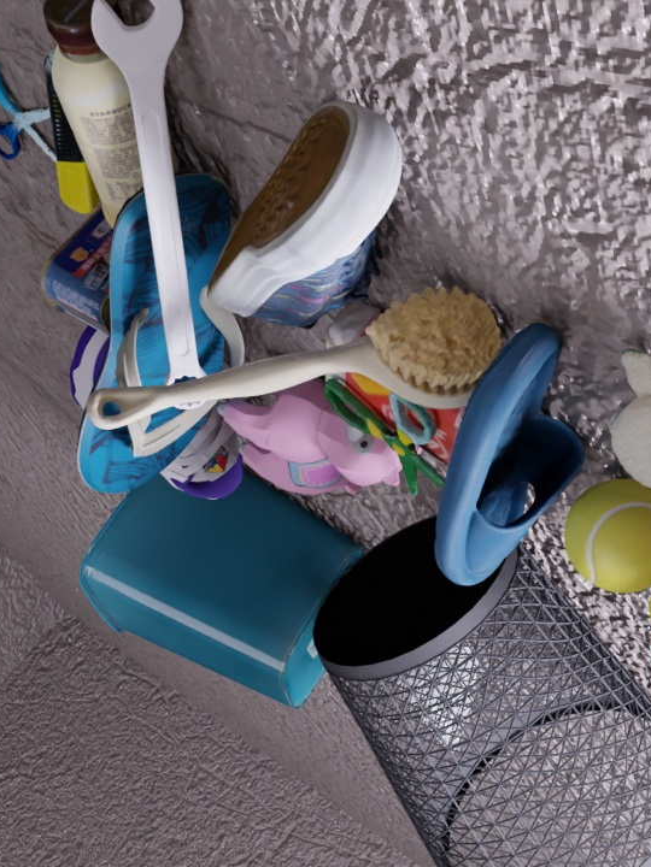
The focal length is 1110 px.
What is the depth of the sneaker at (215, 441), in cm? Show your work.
Opposite edges: (71, 360), (241, 482)
Actual size parallel to the image plane: about 17.3 cm
Size in pixels = sqrt((241 - 71)^2 + (482 - 360)^2) = 209 px
Depth = focal length * actual size / size in pixels = 1110 * 17.3 / 209 = 91.9 cm
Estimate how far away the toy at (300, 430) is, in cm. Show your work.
Opposite edges: (242, 456), (398, 456)
Actual size parallel to the image plane: about 11.7 cm
Size in pixels = 398 - 242 = 156 px
Depth = focal length * actual size / size in pixels = 1110 * 11.7 / 156 = 83.2 cm
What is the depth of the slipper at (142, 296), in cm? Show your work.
Opposite edges: (190, 174), (137, 488)
Actual size parallel to the image plane: about 21.9 cm
Size in pixels = sqrt((190 - 137)^2 + (488 - 174)^2) = 318 px
Depth = focal length * actual size / size in pixels = 1110 * 21.9 / 318 = 76.4 cm
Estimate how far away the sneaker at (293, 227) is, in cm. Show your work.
Opposite edges: (368, 109), (262, 319)
Actual size parallel to the image plane: about 12.8 cm
Size in pixels = sqrt((368 - 262)^2 + (319 - 109)^2) = 235 px
Depth = focal length * actual size / size in pixels = 1110 * 12.8 / 235 = 60.5 cm
